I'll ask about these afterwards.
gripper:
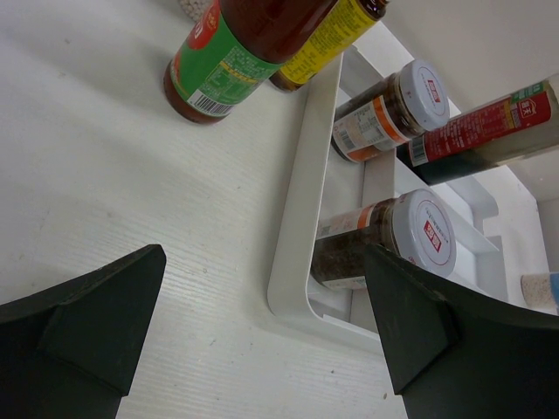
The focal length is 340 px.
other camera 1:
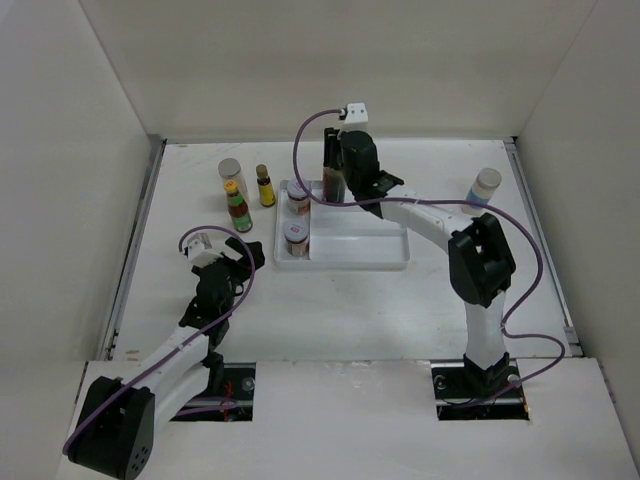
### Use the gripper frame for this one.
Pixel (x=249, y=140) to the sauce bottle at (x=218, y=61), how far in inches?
Around 3.5 in.

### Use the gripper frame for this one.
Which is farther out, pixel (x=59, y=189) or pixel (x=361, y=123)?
Pixel (x=361, y=123), it's more distant.

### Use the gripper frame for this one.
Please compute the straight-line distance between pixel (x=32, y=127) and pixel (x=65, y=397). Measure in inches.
About 6.2 in.

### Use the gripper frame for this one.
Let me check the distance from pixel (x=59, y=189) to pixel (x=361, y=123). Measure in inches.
Best guess: 9.6 in.

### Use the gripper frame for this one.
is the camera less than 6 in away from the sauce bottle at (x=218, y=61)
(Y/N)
N

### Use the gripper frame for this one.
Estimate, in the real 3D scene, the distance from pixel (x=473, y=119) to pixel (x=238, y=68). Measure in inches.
That's roughly 9.9 in.

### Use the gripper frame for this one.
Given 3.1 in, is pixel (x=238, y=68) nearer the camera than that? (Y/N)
N

